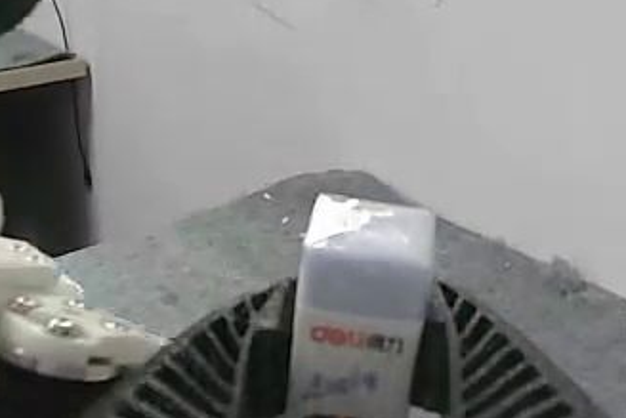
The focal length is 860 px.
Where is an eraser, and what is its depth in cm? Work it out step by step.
Location: (361, 260)
Opposite edges: (289, 386), (408, 403)
Span in the image = √((408 - 289)² + (403 - 386)²) = 120 px
Physical span ≈ 1.6 cm
Distance from the camera = focal length · physical span / span in the image = 860 · 1.6 / 120 = 11.5 cm
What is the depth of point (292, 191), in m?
0.82
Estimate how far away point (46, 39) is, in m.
1.53
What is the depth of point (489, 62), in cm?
68.4
